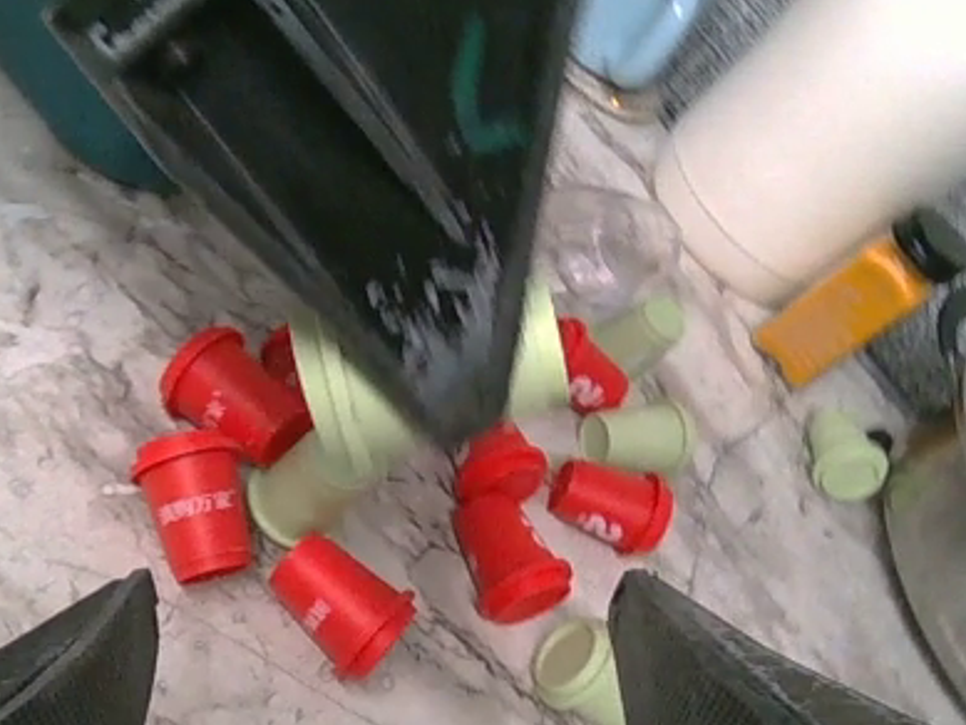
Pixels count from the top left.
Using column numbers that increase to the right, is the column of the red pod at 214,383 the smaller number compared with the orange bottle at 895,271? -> yes
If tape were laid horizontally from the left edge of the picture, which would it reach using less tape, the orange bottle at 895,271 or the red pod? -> the red pod
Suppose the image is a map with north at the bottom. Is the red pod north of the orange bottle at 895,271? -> yes
